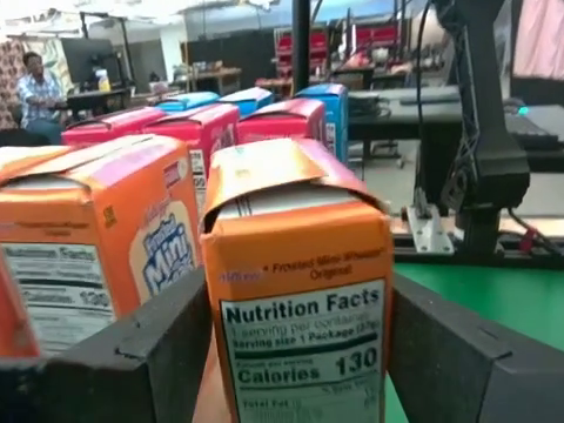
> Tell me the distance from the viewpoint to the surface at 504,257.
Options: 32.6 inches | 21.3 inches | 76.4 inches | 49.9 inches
21.3 inches
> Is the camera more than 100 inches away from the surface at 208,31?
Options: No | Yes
Yes
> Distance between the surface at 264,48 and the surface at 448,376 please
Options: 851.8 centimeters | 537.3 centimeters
537.3 centimeters
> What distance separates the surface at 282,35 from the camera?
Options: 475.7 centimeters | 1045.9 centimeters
475.7 centimeters
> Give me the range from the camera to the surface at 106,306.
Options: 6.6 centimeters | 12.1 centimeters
12.1 centimeters
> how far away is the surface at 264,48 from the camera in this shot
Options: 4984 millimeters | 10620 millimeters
4984 millimeters
